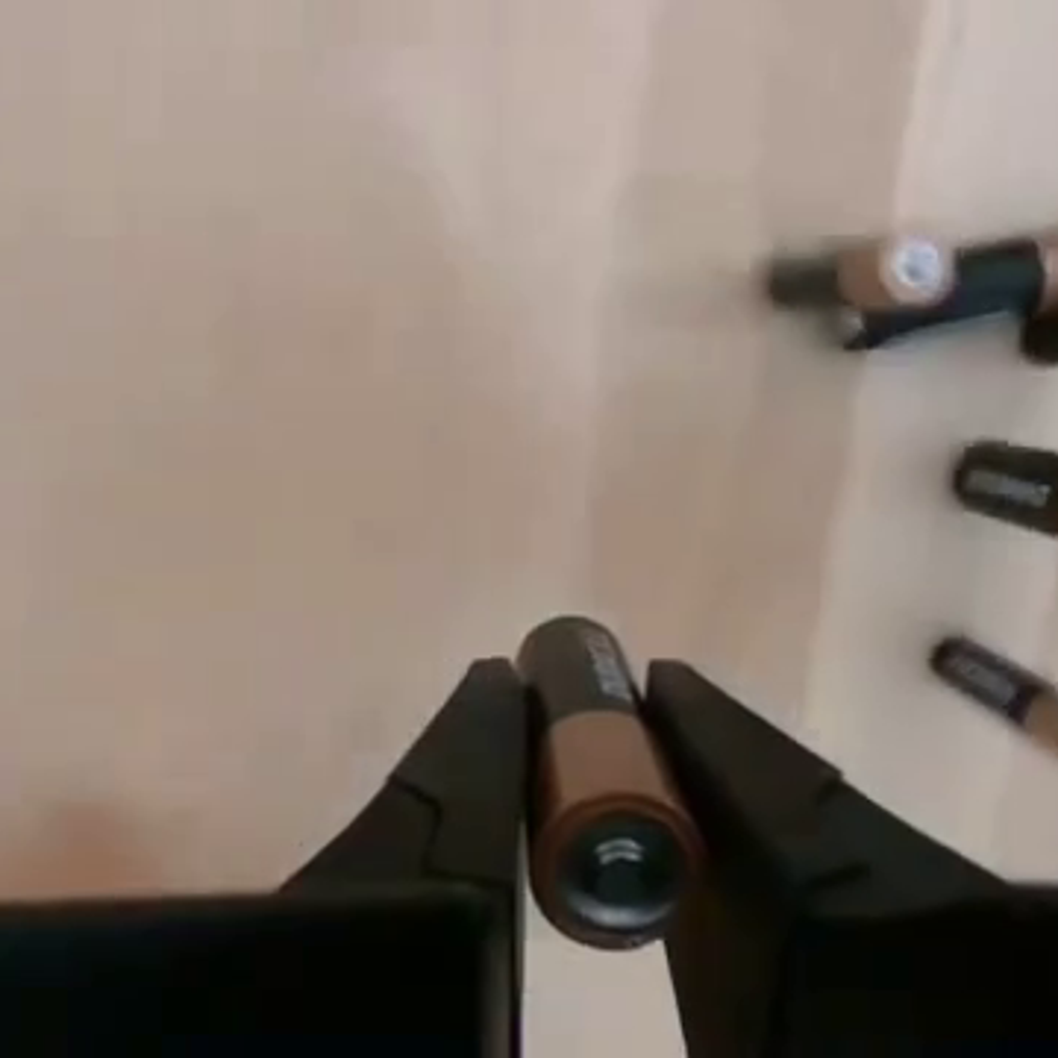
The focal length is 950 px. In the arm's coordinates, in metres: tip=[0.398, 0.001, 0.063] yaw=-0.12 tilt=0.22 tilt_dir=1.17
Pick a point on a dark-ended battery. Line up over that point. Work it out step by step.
Dark-ended battery: at (612, 824)
Going straight down, the gripper lands at: (536, 592)
Error right in the image ~ -0.003 m
Error up in the image ~ 0.002 m
Image right, in the arm's axes = (cos(yaw), sin(yaw)) = (cos(-0.12), sin(-0.12)) = (0.993, -0.120)
Image up, in the arm's axes = (-sin(yaw), cos(yaw)) = (0.120, 0.993)
Move = error right * image right + error up * image up = -0.003 * (0.993, -0.120) + 0.002 * (0.120, 0.993) = (-0.003, 0.002) m
Goal = tip + move = (0.398, 0.001) + (-0.003, 0.002) = (0.395, 0.003) m
Distance to move = sqrt((-0.003)**2 + 0.002**2) = 0.004 m
Lined up before moving (within 0.02 m)? 0.004 < 0.02, so yes
